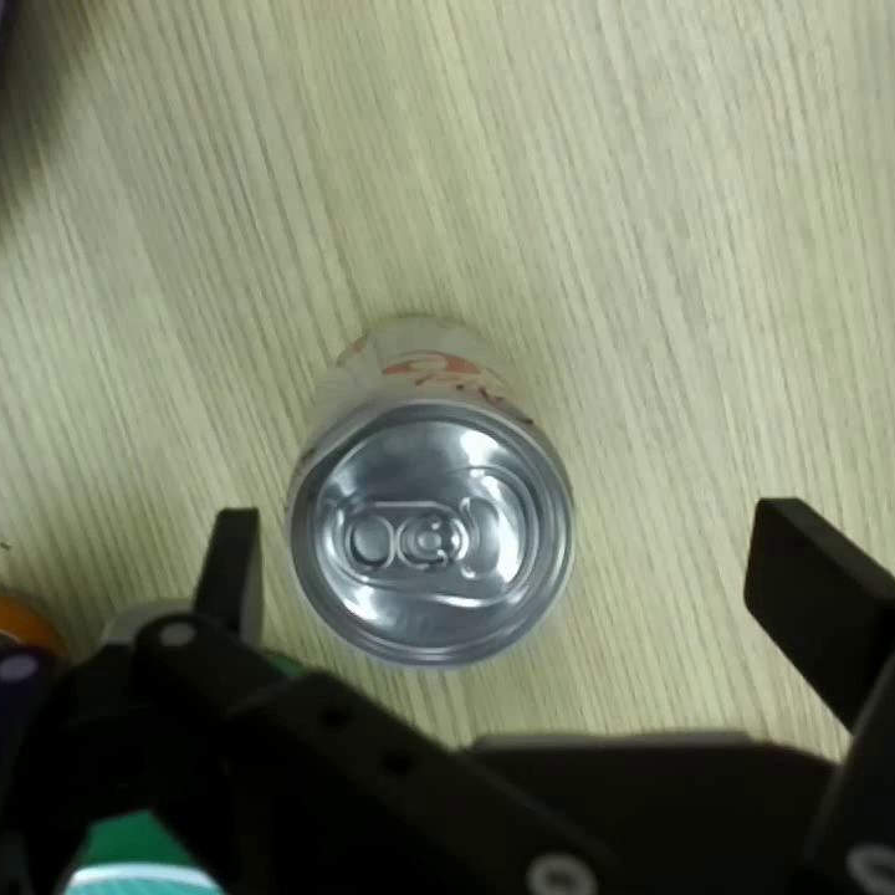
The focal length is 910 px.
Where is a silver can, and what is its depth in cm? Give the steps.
Pixel: (429, 489)
Endpoints: (290, 491), (569, 491)
Size in pixels = 569 - 290 = 279 px
Real size ≈ 5.1 cm
Distance = focal length * real size / size in pixels = 910 * 5.1 / 279 = 16.6 cm
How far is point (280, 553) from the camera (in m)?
0.288
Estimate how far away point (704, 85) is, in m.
0.244
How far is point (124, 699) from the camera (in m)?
0.112
